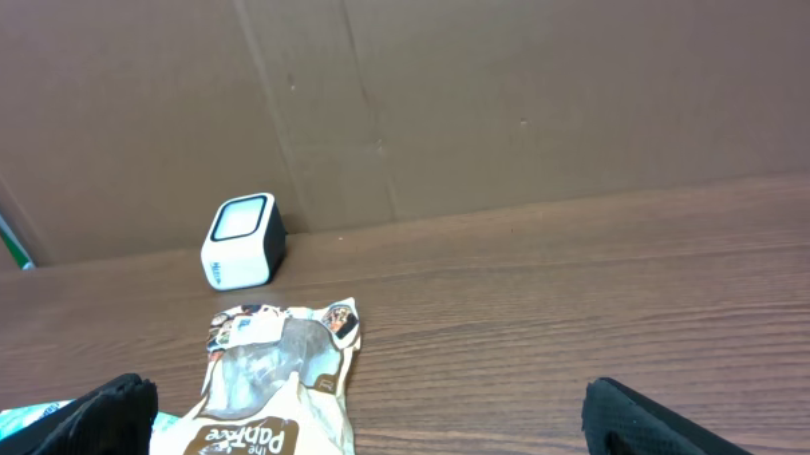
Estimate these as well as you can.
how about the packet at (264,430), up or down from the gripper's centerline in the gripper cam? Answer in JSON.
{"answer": "down"}
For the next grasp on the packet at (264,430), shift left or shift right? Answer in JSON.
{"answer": "left"}
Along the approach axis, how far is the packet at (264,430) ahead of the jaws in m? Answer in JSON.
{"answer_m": 0.137}
